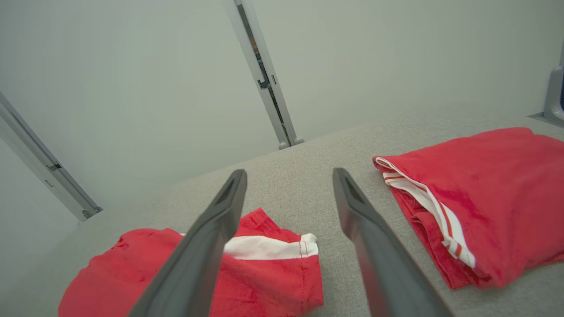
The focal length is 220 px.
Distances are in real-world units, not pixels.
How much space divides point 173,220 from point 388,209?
0.36 m

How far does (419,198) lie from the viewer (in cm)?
23.4

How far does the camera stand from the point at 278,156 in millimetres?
492

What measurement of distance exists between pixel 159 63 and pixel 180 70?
0.258 ft

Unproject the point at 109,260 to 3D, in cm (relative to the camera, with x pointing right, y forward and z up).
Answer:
(-21.5, 26.7, -13.0)

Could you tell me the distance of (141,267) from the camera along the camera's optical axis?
241 millimetres

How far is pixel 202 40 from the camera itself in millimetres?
748

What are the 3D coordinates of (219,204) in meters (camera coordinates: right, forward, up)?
(-0.023, 0.084, -0.018)

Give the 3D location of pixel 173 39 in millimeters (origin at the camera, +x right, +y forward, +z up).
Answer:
(-371, 749, 411)

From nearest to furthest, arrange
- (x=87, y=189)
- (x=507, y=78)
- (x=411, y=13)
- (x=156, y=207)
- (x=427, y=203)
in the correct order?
1. (x=427, y=203)
2. (x=156, y=207)
3. (x=411, y=13)
4. (x=507, y=78)
5. (x=87, y=189)

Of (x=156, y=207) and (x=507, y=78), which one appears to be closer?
(x=156, y=207)

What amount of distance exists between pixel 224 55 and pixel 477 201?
0.80 m

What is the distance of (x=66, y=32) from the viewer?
737 mm

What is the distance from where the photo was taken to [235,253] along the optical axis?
22.3 centimetres

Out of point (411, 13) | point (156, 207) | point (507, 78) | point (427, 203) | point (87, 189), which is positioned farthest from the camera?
point (87, 189)

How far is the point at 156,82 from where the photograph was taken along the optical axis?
31.95 inches

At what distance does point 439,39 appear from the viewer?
0.71m

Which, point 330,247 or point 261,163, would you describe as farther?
point 261,163

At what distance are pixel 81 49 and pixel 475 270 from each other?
116.9cm

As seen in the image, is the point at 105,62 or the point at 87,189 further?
the point at 87,189

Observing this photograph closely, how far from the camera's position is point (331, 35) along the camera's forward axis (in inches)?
28.48

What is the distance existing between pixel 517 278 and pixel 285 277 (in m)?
0.19

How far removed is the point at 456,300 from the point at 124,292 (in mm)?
307
